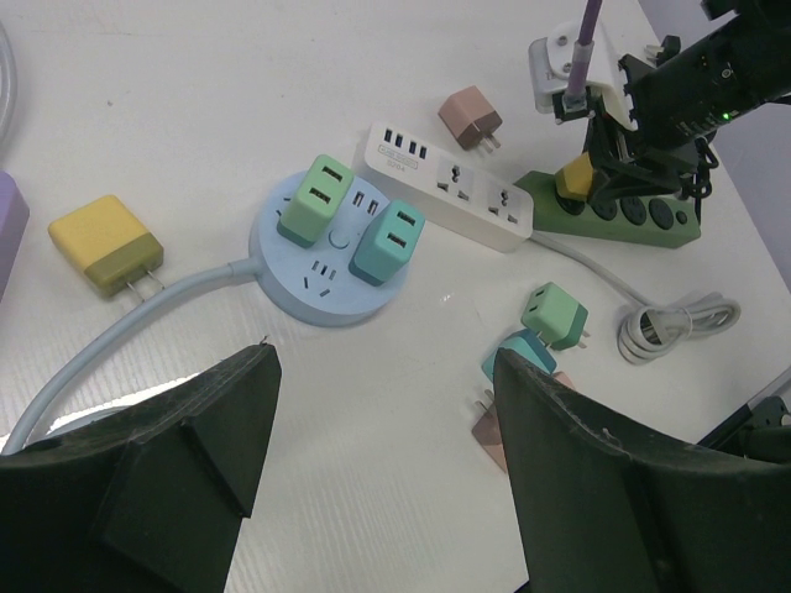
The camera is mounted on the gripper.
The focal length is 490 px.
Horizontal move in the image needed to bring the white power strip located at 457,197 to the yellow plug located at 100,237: left.
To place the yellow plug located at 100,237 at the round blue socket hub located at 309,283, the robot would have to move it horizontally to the right in the image.
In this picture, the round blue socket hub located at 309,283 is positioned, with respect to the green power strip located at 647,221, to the left.
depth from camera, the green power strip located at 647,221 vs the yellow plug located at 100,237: farther
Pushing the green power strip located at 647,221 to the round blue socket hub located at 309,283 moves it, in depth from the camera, closer
